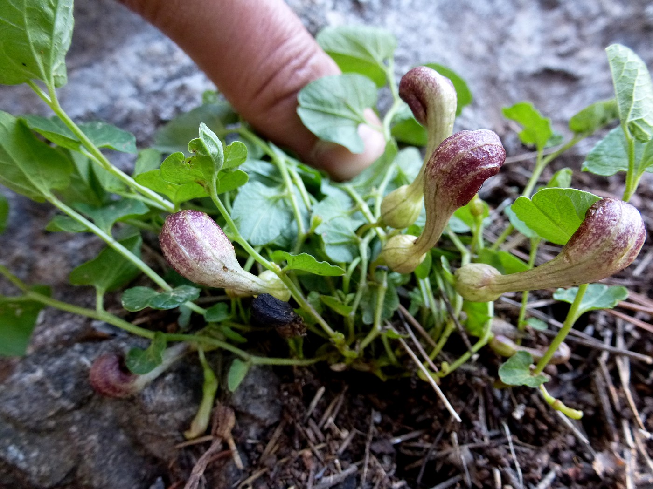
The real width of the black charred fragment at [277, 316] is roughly 0.5 centimeters.
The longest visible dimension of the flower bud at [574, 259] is 2.9 centimeters.
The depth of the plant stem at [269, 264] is 9.0 centimeters.
